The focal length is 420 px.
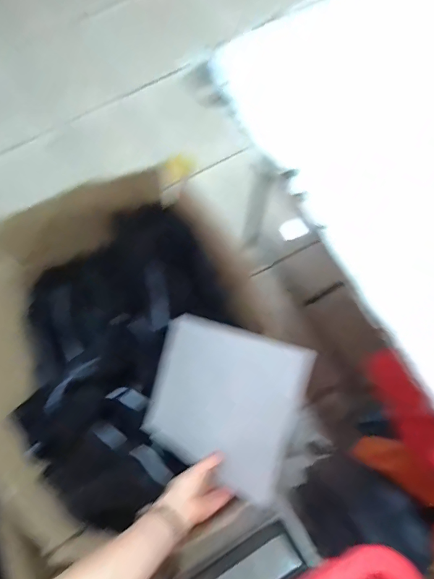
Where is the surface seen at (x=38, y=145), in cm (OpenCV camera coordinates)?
(-66.6, -53.5, 157.9)

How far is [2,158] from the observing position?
1521 mm

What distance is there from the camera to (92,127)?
160.2 cm

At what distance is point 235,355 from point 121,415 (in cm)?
31.5

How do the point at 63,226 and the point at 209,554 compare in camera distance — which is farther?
the point at 209,554

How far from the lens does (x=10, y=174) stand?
1.565m

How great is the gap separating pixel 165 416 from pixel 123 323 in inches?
8.21

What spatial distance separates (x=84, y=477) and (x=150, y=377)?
222mm

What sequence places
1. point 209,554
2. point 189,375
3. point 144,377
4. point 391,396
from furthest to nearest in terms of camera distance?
point 209,554, point 144,377, point 189,375, point 391,396

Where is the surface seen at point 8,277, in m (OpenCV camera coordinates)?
(-0.434, -0.025, 0.863)

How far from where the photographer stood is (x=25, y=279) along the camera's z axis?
91.0cm

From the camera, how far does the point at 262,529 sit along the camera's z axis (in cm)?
107.3

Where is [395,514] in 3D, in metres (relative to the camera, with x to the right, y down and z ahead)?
(0.308, 0.388, 0.723)

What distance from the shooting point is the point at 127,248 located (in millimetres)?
939

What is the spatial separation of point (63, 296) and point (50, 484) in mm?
398

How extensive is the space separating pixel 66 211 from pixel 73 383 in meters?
0.338

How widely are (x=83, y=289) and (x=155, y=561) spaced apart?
0.617m

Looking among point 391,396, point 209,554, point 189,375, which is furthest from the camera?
point 209,554

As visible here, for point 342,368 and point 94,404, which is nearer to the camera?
point 94,404

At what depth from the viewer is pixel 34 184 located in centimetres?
165.4

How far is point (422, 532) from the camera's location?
697 millimetres

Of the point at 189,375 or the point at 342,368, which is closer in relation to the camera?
the point at 189,375

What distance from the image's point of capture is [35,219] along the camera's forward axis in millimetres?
794
